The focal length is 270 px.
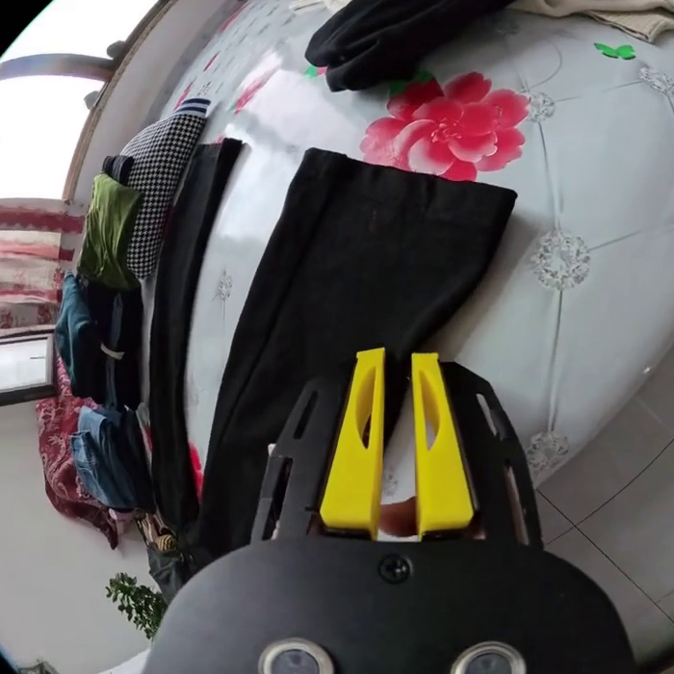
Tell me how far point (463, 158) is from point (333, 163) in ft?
0.39

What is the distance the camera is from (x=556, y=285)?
134 millimetres

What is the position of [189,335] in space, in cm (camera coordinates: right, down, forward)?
(-27.9, -0.6, 47.9)

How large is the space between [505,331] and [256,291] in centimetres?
25.2

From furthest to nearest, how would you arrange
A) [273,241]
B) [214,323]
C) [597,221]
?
[214,323] > [273,241] > [597,221]

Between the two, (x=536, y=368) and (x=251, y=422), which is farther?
(x=251, y=422)

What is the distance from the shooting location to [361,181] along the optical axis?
0.23 metres

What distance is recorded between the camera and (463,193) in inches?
6.22

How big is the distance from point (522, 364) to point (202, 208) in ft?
1.69

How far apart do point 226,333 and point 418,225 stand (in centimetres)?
30.2

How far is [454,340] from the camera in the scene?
179mm

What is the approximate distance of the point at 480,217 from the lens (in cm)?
15.0

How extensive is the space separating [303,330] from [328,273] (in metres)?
0.06

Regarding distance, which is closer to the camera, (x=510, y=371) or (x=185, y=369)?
(x=510, y=371)

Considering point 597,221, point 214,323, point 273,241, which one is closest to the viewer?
point 597,221

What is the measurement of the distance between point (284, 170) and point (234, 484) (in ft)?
1.40

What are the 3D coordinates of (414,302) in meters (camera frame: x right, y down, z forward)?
(0.056, -0.025, 0.192)

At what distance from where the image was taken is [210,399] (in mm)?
427

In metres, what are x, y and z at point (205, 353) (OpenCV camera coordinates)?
(-0.220, 0.025, 0.431)

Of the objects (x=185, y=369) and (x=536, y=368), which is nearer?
(x=536, y=368)

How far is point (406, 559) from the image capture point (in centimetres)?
4.1

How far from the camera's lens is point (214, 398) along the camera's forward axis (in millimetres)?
419

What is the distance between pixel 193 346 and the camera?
467 mm
